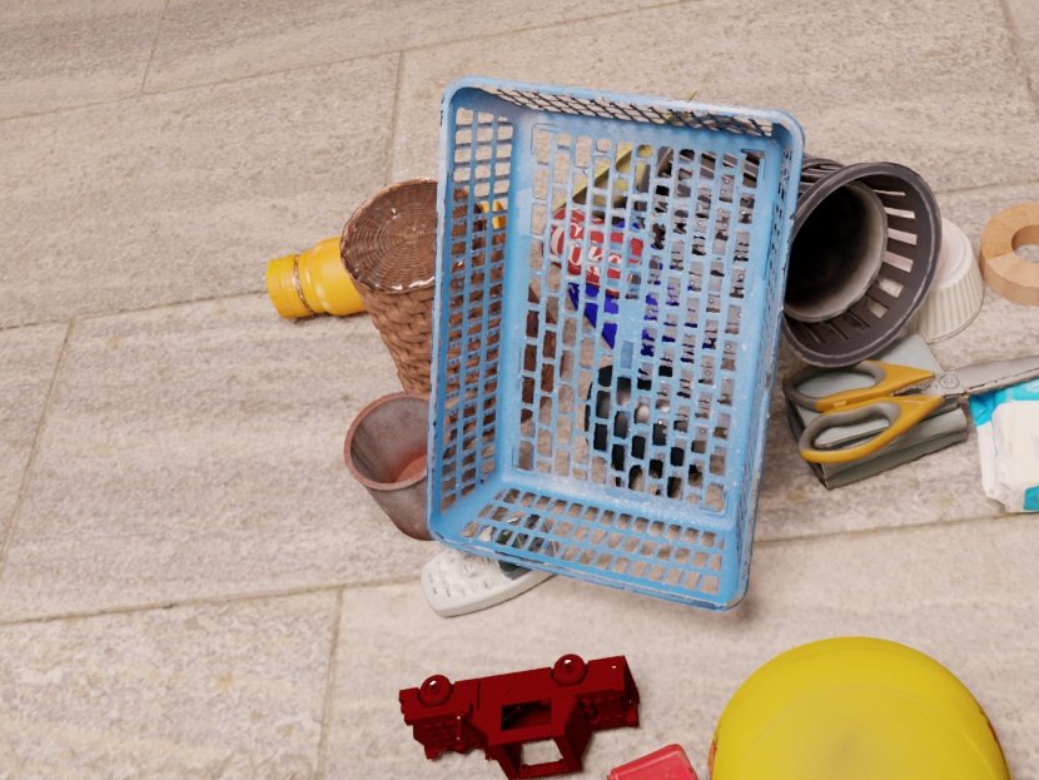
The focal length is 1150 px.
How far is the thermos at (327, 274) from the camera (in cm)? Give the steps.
Edges: (265, 279), (505, 223)
True span across the view ≈ 24.0 cm
Apparent span = √((505 − 265)² + (279 − 223)²) = 246 px
Depth = focal length × true span ÷ apparent span = 1150 × 24.0 ÷ 246 = 112.2 cm
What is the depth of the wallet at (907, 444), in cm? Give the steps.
Edges: (790, 428), (941, 371)
True span across the view ≈ 13.3 cm
Apparent span = √((941 − 790)² + (428 − 371)²) = 161 px
Depth = focal length × true span ÷ apparent span = 1150 × 13.3 ÷ 161 = 95.0 cm
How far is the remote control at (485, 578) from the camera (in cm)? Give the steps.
Edges: (428, 560), (535, 587)
True span across the view ≈ 9.0 cm
Apparent span = √((535 − 428)² + (587 − 560)²) = 110 px
Depth = focal length × true span ÷ apparent span = 1150 × 9.0 ÷ 110 = 94.1 cm
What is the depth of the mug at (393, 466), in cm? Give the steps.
Edges: (403, 391), (408, 536)
True span across the view ≈ 12.2 cm
Apparent span = √((408 − 403)² + (536 − 391)²) = 145 px
Depth = focal length × true span ÷ apparent span = 1150 × 12.2 ÷ 145 = 96.8 cm
